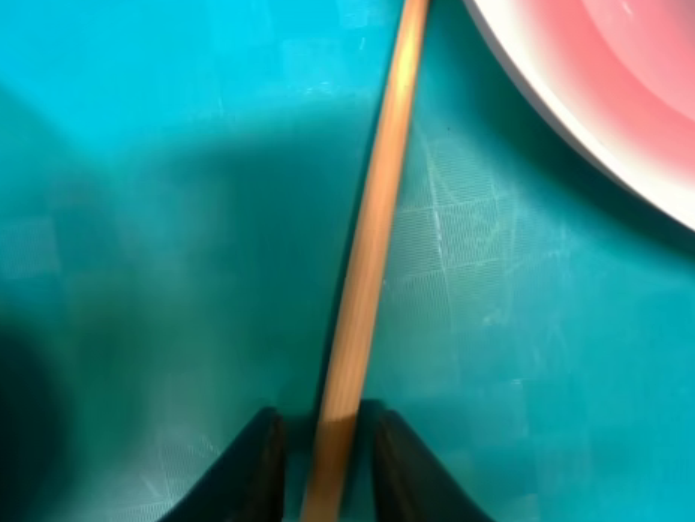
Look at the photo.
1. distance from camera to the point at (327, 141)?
It's about 9.7 cm away.
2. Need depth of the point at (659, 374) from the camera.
Close to 10.4 cm.
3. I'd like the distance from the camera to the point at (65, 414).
Estimated at 9.7 cm.
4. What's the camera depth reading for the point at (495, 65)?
I'd estimate 9.8 cm.
